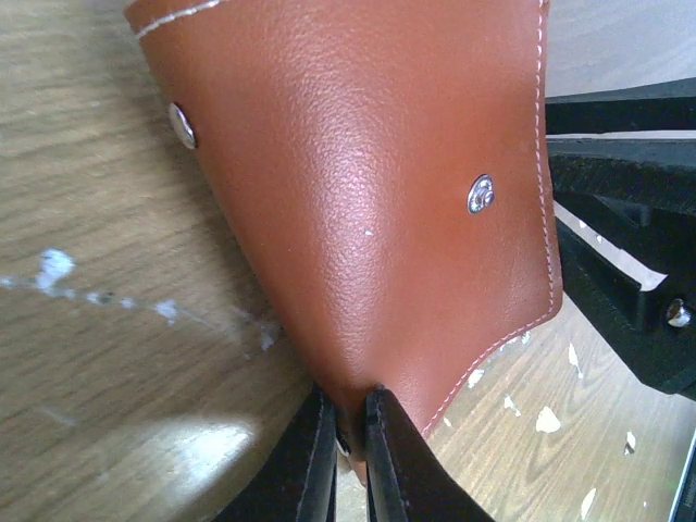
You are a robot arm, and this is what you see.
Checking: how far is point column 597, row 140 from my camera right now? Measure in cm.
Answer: 10.3 centimeters
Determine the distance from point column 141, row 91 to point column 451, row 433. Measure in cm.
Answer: 12.2 centimeters
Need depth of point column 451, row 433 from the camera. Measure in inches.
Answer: 5.2 inches
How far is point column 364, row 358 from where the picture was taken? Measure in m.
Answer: 0.086 meters
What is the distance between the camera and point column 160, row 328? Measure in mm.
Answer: 75 millimeters
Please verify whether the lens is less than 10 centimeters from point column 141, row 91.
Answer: yes
